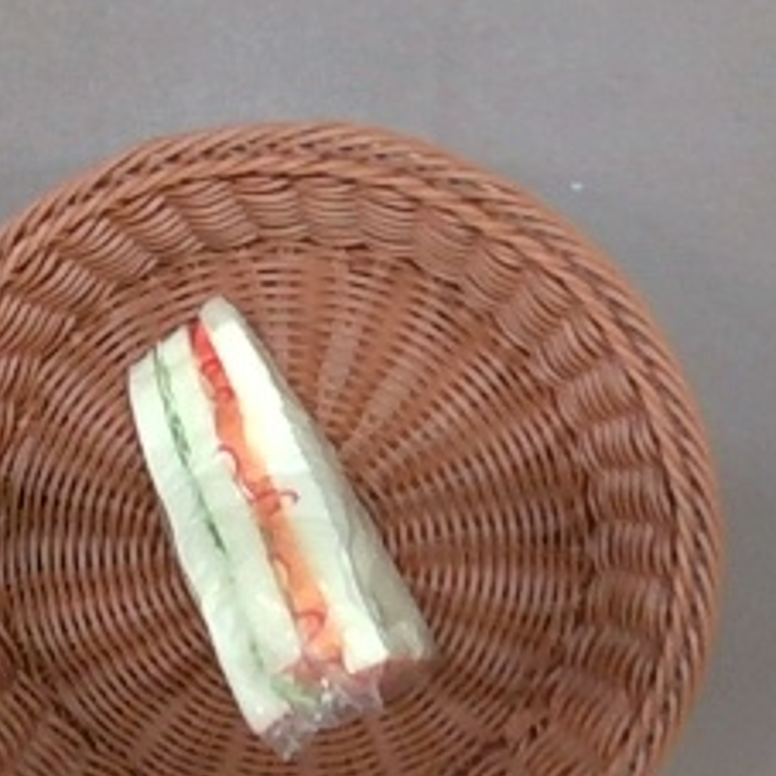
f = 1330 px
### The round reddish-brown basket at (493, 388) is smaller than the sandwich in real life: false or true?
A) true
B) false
B

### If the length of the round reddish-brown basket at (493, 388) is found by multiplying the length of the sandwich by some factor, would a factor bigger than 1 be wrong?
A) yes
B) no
B

